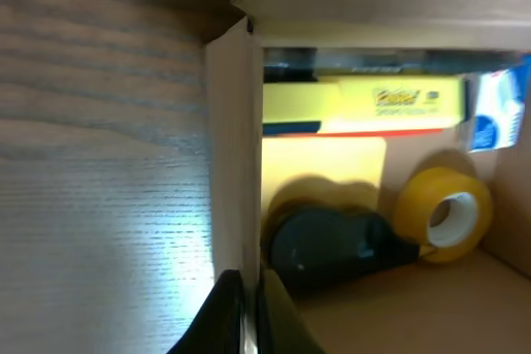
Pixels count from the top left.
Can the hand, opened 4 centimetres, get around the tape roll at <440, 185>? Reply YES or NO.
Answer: NO
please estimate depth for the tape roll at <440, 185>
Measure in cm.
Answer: 19.4 centimetres
